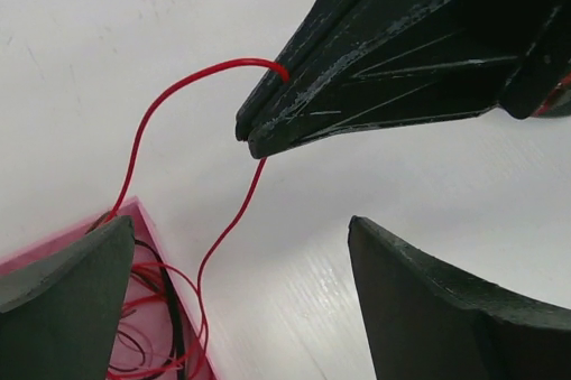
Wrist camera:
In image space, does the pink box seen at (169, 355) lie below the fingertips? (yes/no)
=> Yes
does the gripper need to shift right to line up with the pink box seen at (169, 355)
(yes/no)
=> No
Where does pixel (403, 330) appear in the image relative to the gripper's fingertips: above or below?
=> Below
